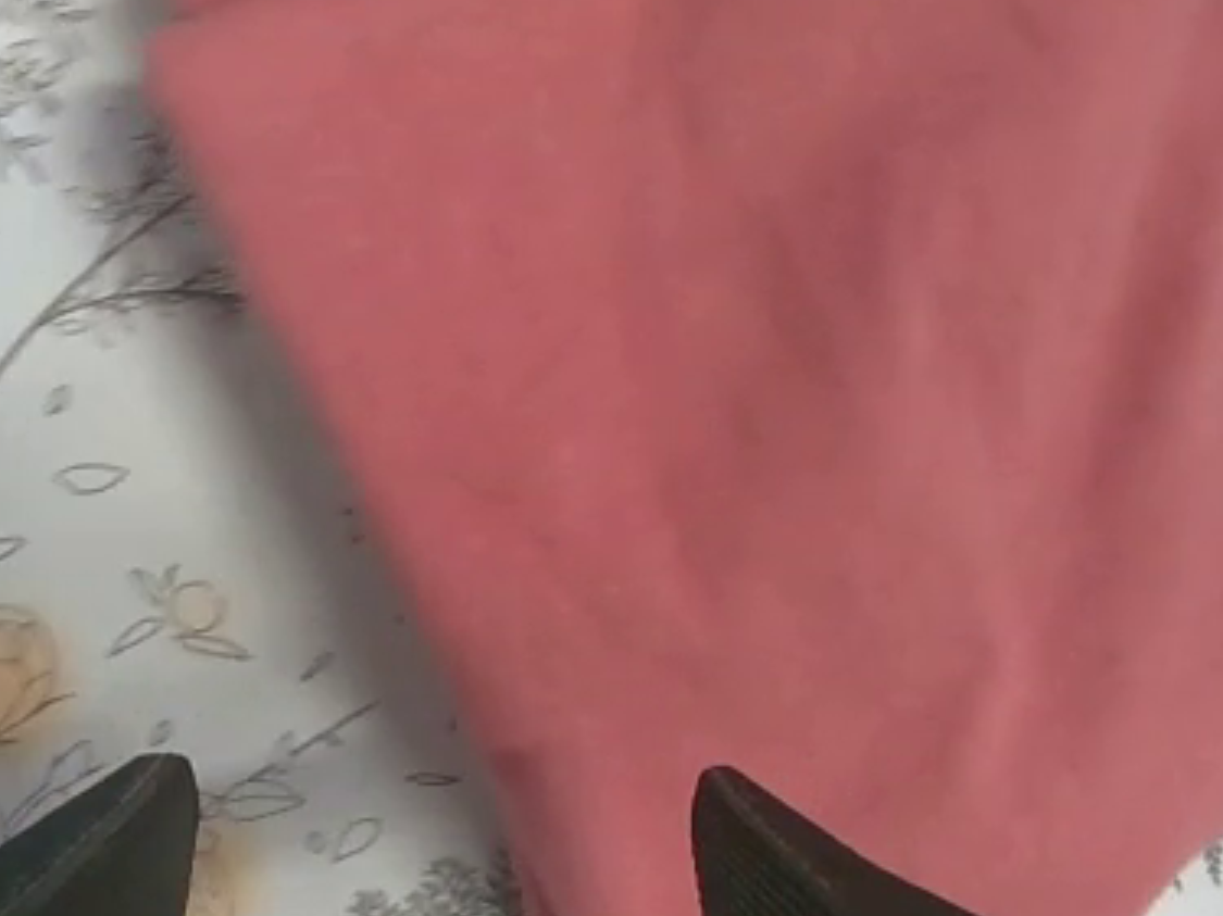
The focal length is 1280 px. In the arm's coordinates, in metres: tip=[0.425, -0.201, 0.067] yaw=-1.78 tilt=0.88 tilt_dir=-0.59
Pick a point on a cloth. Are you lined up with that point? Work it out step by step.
Cloth: at (895, 314)
Where the gripper would land if lowered vertically: (303, 734)
Gap right in the picture: about 0.081 m
Gap up in the picture: about 0.063 m
Picture right, in the arm's axes = (cos(yaw), sin(yaw)) = (cos(-1.78), sin(-1.78)) = (-0.208, -0.978)
Picture up, in the arm's axes = (-sin(yaw), cos(yaw)) = (0.978, -0.208)
Move = gap right * picture right + gap up * picture up = 0.081 * (-0.208, -0.978) + 0.063 * (0.978, -0.208) = (0.045, -0.092) m
Target = tip + move = (0.425, -0.201) + (0.045, -0.092) = (0.470, -0.293) m
Distance to move = sqrt(0.045^2 + (-0.092)^2) = 0.102 m
Lined up (within 0.02 m)? 0.102 >= 0.02, so no
